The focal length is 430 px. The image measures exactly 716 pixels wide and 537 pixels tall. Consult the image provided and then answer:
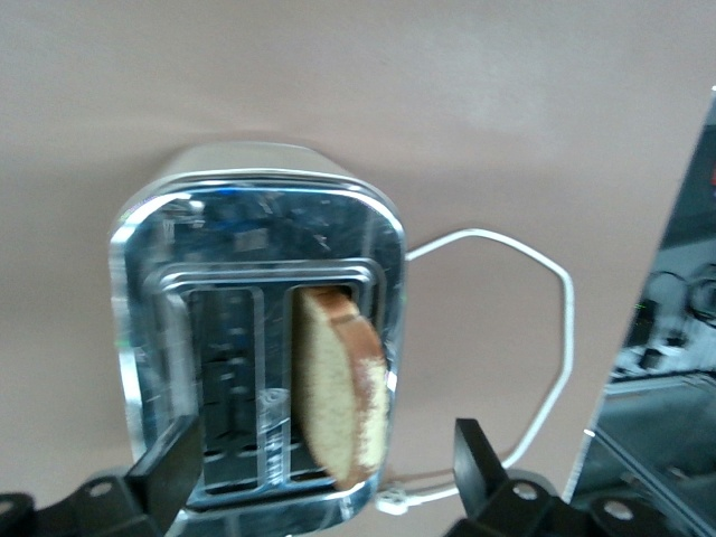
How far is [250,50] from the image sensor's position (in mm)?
337

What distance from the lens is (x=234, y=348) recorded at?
232 mm

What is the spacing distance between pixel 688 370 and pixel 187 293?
7.052 ft

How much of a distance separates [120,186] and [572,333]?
0.523 m

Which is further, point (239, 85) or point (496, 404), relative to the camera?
point (496, 404)

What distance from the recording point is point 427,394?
51.6cm

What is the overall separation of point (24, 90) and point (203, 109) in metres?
0.121

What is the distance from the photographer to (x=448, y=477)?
1.908 ft

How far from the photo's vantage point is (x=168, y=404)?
9.15 inches

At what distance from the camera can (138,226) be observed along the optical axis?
0.641ft

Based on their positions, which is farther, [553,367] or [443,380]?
[553,367]

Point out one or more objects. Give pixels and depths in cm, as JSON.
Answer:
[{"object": "toaster", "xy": [252, 218], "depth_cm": 20.6}, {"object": "bread", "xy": [342, 392], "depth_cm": 21.9}]

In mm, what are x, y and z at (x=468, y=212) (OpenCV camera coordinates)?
(109, -60, 442)

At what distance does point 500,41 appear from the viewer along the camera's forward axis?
389 millimetres

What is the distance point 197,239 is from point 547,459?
24.41 inches

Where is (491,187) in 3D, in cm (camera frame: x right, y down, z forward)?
(13.3, -8.4, 43.9)

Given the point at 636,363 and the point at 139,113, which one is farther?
the point at 636,363

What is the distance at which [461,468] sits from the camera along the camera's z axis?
0.139m
